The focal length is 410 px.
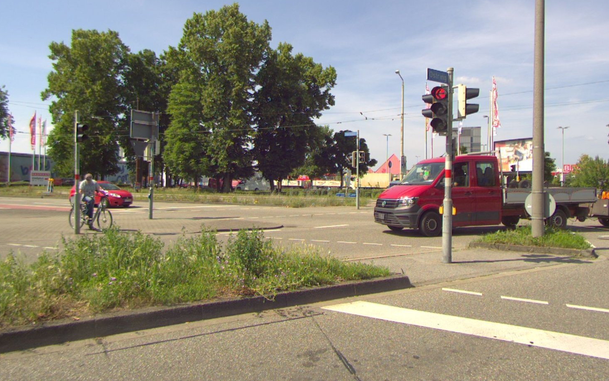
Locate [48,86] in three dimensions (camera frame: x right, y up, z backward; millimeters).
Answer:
(-37548, 14626, -57411)

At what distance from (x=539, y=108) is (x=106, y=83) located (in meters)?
58.9

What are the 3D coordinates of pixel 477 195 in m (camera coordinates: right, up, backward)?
(5.03, -0.12, -12.22)

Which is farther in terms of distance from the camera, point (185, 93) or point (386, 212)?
point (185, 93)

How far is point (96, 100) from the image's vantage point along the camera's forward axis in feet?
202

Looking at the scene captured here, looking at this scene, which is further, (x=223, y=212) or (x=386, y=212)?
(x=223, y=212)

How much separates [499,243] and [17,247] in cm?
1058

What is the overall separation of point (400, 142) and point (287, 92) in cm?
1795

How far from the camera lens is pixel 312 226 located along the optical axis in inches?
529

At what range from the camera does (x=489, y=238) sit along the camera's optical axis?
939cm

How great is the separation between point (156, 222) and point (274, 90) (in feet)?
119

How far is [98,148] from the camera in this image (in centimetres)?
6083

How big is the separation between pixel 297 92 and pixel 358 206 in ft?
97.7

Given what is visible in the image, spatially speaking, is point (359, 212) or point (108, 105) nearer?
point (359, 212)

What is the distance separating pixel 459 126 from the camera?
4528 cm

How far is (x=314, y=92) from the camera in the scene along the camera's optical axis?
5401cm

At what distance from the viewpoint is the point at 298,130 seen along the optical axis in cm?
5294

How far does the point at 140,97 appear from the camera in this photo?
56.8 m

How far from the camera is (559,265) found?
7.37 metres

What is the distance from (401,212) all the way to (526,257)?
429 cm

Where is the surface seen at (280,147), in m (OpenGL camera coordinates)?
(-3.20, 5.40, -53.44)

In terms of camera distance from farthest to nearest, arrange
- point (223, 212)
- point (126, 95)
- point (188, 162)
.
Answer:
1. point (126, 95)
2. point (188, 162)
3. point (223, 212)

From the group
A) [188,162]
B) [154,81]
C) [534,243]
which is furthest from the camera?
[154,81]
